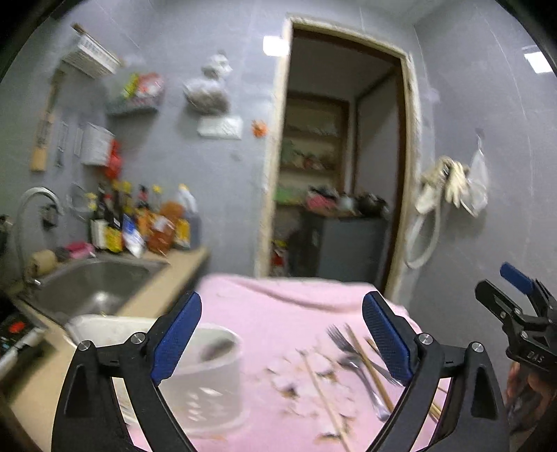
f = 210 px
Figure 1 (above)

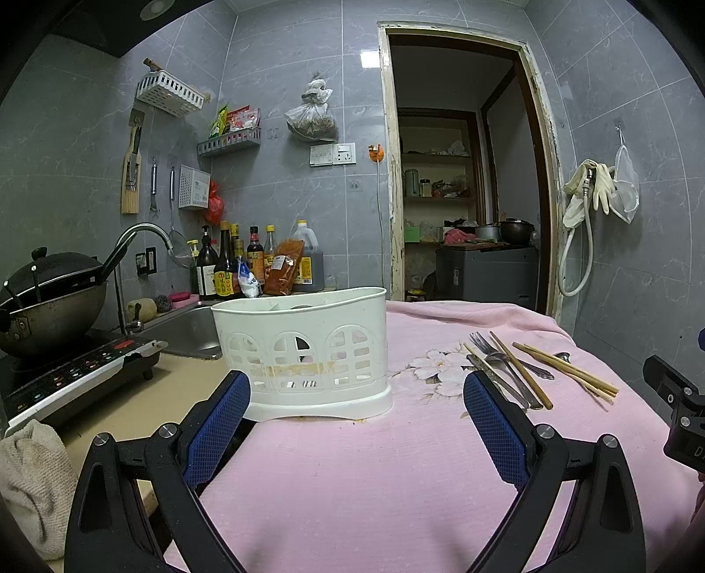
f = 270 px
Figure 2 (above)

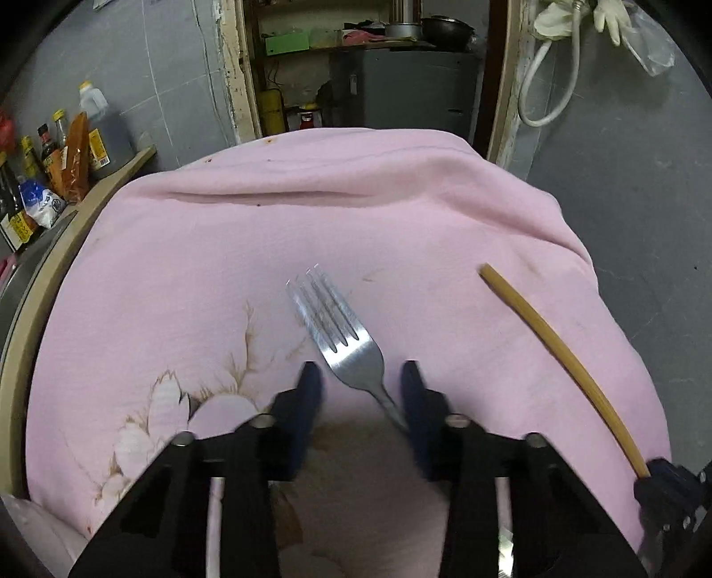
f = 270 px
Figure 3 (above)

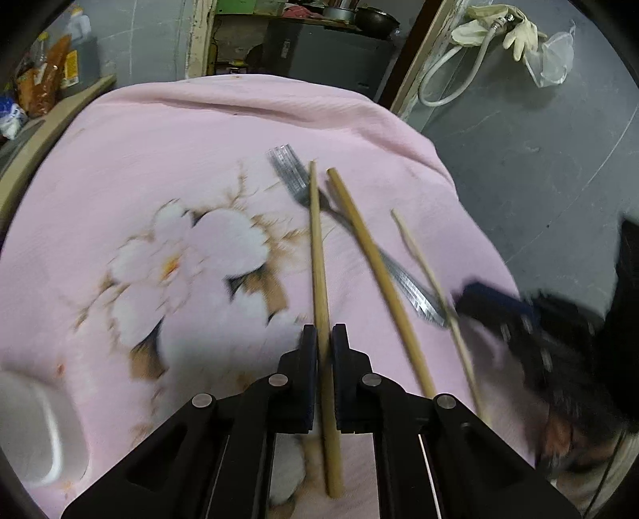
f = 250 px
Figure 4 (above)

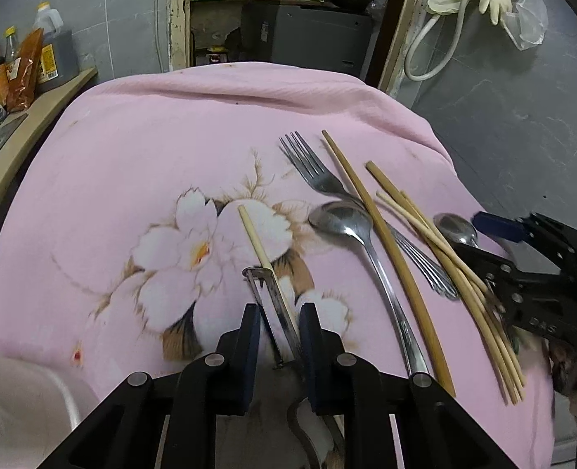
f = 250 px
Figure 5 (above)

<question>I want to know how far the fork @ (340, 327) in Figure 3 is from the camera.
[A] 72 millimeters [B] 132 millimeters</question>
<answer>B</answer>
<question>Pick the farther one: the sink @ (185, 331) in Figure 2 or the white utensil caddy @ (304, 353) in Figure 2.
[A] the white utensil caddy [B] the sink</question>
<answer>B</answer>
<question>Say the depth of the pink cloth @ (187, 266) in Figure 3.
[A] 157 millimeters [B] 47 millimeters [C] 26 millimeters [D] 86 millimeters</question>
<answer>A</answer>
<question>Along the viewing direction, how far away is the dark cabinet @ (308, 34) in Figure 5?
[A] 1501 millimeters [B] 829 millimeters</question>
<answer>B</answer>
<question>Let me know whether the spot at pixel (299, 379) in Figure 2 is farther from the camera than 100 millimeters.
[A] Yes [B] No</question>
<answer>A</answer>
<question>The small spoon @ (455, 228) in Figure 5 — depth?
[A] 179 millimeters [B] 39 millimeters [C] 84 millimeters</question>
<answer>A</answer>
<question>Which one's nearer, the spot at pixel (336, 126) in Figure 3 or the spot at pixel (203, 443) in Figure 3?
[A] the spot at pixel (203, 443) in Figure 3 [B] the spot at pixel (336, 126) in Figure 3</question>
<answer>A</answer>
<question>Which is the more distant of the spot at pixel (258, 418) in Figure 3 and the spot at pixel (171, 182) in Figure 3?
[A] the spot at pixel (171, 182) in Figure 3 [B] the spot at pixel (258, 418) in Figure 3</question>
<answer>A</answer>
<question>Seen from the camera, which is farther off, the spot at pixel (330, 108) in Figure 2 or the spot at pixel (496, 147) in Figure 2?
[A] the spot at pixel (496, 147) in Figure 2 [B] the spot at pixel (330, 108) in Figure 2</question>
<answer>A</answer>
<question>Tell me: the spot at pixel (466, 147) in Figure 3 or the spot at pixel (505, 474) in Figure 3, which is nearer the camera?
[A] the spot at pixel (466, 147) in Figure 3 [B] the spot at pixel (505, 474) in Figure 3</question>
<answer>B</answer>
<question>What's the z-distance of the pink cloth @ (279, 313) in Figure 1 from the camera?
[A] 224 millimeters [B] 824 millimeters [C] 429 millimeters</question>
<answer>C</answer>
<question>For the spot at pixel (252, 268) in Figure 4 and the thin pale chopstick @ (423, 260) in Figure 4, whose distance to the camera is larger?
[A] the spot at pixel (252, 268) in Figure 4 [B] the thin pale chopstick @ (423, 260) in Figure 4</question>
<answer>B</answer>
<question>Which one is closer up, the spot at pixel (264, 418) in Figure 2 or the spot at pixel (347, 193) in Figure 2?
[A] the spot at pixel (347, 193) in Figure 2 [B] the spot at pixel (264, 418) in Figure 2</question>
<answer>B</answer>
